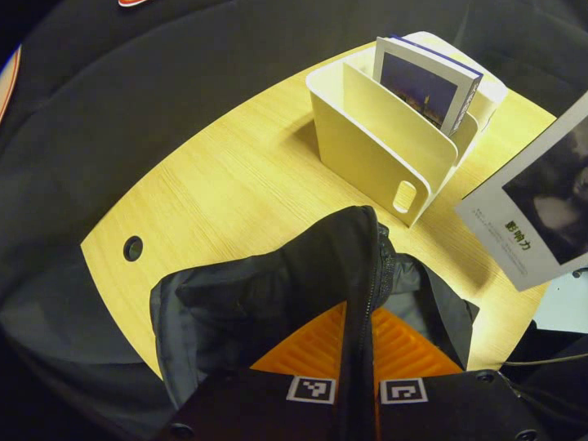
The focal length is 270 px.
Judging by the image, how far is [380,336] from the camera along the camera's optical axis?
103 mm

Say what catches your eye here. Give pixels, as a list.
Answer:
- cream bookshelf (378, 139)
- black schoolbag (292, 290)

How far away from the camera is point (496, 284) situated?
33.5 centimetres

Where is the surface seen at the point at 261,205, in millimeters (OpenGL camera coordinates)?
(-59, 30, -472)

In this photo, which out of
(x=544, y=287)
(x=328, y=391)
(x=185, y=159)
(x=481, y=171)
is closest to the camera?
(x=328, y=391)

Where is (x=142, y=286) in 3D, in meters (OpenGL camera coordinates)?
(-0.312, -0.149, -0.447)

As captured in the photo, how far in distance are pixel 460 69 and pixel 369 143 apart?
17.1cm

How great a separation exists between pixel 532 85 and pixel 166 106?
1.418 metres

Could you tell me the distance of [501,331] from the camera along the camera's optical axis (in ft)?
0.987

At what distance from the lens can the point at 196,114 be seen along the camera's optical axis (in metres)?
0.516

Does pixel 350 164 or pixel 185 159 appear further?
pixel 185 159

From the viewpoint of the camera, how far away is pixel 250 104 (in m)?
0.592

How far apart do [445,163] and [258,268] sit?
13.27 inches

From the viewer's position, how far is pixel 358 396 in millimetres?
68

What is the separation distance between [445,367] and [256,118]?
617 mm

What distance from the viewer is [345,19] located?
0.479m

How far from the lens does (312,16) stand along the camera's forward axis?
427 millimetres

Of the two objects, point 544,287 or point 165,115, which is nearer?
point 544,287
